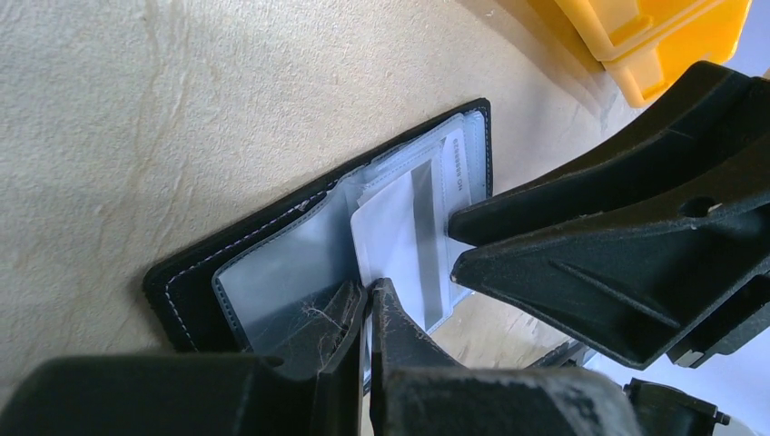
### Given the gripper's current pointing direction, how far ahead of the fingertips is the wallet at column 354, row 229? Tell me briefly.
About 0.007 metres.

